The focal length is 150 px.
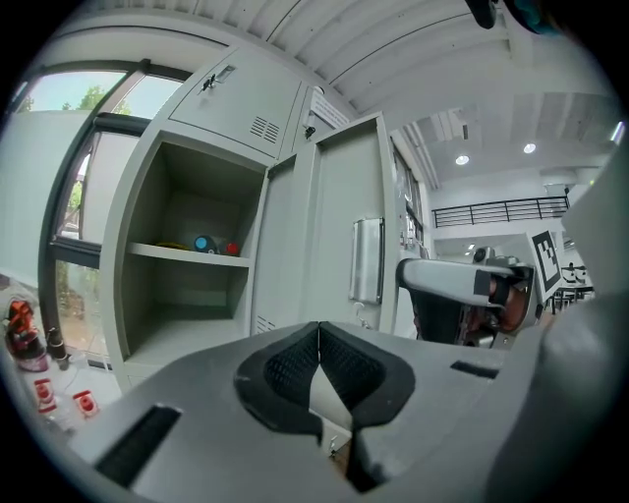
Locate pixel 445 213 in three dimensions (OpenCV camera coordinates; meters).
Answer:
(5.322, -1.504, 4.840)

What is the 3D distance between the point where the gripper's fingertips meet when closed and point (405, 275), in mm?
73

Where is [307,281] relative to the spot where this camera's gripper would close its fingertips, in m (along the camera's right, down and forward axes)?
(-0.019, -0.012, 0.083)

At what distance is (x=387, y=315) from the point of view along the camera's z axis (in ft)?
0.398

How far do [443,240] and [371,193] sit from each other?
6.850m

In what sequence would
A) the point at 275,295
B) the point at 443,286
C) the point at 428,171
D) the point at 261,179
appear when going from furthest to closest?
the point at 428,171, the point at 261,179, the point at 275,295, the point at 443,286

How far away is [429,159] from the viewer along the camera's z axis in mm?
3979

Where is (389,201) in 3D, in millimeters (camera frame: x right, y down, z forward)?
(75, -49, 137)

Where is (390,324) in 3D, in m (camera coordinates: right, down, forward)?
(0.068, 0.067, 0.118)

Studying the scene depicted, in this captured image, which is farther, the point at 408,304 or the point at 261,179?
the point at 408,304

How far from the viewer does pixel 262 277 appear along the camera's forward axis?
0.268m

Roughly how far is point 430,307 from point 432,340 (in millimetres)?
48

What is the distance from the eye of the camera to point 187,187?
1.329 ft

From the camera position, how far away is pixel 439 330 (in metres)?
0.115

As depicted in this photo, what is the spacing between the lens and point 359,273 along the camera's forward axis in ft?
0.492

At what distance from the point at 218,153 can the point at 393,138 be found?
197.05 inches

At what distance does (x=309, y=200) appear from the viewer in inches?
8.12

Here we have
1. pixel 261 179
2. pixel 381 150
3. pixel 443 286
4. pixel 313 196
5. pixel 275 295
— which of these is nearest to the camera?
pixel 443 286

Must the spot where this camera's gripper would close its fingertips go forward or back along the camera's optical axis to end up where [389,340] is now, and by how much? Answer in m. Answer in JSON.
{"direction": "back", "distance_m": 0.041}

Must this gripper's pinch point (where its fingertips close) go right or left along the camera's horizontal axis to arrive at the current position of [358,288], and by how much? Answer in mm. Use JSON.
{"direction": "right", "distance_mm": 36}

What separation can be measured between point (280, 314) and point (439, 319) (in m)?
0.201

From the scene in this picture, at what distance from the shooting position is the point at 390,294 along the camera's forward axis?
124mm

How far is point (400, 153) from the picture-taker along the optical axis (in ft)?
12.741

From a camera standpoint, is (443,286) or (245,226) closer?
(443,286)

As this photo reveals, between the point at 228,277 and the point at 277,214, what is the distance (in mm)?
453

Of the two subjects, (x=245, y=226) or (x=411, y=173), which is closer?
(x=245, y=226)

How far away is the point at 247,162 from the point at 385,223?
30.9 cm
